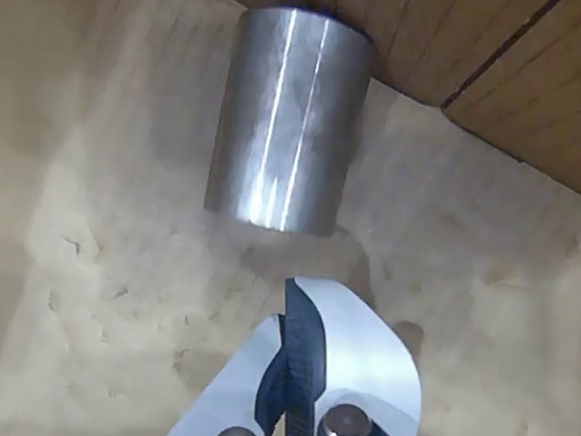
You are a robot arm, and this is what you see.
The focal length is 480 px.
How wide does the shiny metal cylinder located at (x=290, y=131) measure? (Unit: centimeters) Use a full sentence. The estimated width of the shiny metal cylinder located at (x=290, y=131) is 3.7 centimeters.
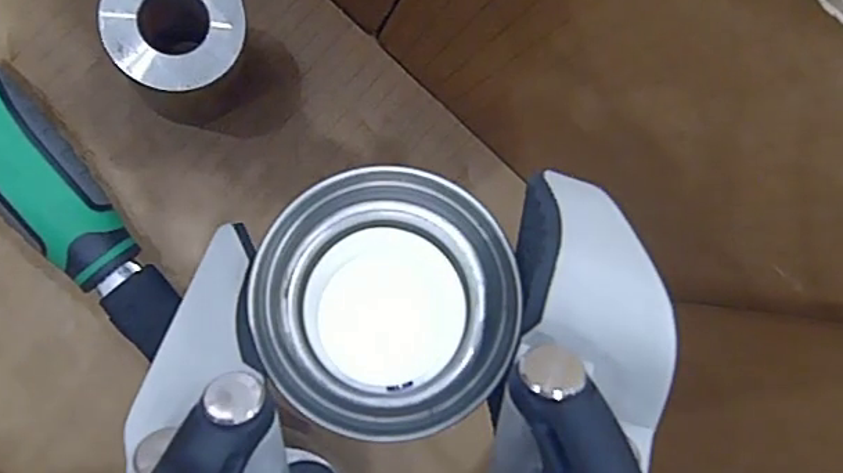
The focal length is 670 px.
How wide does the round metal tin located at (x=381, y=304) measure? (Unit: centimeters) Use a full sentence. The estimated width of the round metal tin located at (x=381, y=304) is 3.8 centimeters.
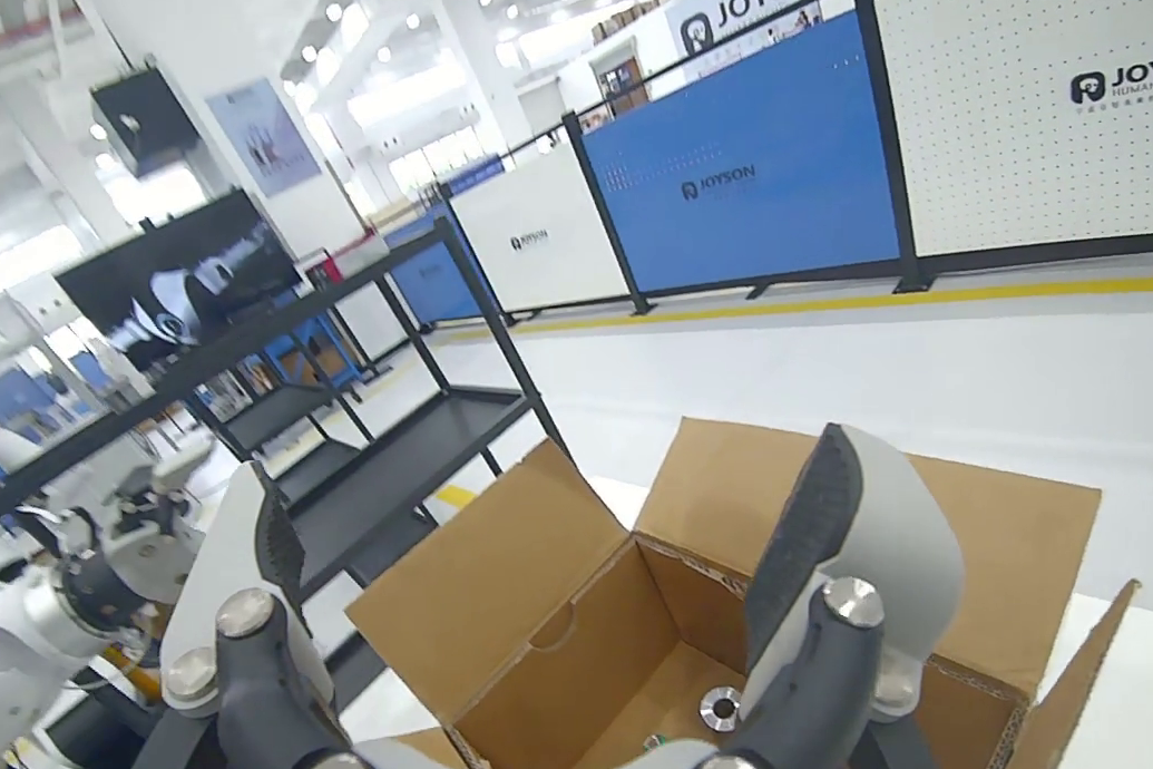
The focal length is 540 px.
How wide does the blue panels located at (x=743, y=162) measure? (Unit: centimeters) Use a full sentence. The estimated width of the blue panels located at (x=743, y=162) is 99.6 centimeters.
